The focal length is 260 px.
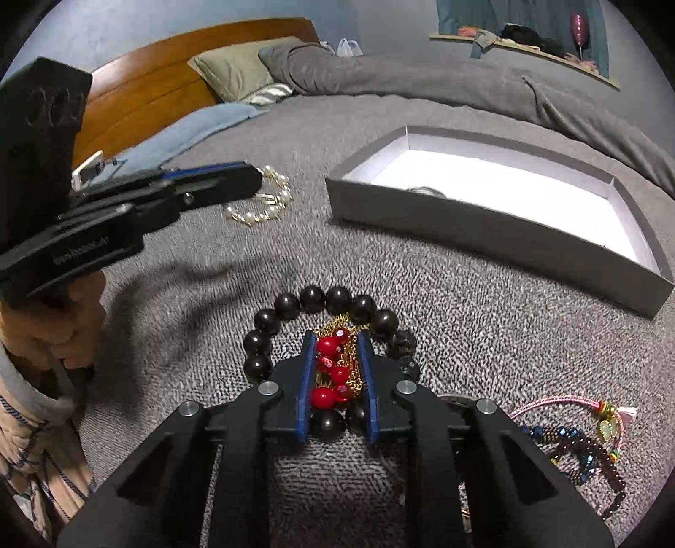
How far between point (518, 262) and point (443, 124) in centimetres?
38.1

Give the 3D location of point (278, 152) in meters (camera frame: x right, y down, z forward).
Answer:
(-0.089, -0.196, 0.373)

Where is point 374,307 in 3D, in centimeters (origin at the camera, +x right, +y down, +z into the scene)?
(2.1, 1.6, 13.4)

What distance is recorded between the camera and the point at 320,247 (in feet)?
0.612

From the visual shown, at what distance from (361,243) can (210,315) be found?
0.113 m

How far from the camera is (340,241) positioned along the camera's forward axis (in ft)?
0.621

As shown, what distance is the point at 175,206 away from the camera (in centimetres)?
9.4

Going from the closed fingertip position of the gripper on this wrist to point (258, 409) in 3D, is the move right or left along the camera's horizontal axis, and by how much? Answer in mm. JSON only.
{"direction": "left", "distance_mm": 24}

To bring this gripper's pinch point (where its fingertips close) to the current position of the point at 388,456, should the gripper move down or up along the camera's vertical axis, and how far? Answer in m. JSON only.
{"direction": "down", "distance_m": 0.033}

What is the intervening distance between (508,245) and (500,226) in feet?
0.047

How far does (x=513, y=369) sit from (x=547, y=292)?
61 millimetres

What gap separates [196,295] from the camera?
165mm

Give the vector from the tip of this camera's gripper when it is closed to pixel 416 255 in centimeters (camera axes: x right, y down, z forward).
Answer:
(5.1, -5.0, 3.1)

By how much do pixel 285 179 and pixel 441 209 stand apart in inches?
3.72

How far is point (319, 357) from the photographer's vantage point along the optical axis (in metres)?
0.110

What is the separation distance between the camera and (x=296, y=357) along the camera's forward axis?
0.098 metres

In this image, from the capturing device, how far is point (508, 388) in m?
0.090

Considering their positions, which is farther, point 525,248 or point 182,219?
point 182,219

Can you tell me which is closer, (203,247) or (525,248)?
(525,248)

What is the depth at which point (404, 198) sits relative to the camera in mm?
158

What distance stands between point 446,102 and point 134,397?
2.667 ft

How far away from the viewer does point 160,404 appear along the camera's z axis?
109 mm

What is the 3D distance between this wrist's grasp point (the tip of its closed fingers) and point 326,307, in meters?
0.025

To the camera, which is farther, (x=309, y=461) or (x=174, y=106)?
(x=174, y=106)

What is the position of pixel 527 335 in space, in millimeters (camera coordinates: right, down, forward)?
(99, 30, 104)

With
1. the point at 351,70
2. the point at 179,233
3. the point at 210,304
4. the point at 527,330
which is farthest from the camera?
the point at 351,70

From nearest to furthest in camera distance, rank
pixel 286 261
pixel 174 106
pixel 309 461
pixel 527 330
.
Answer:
pixel 309 461 < pixel 527 330 < pixel 286 261 < pixel 174 106
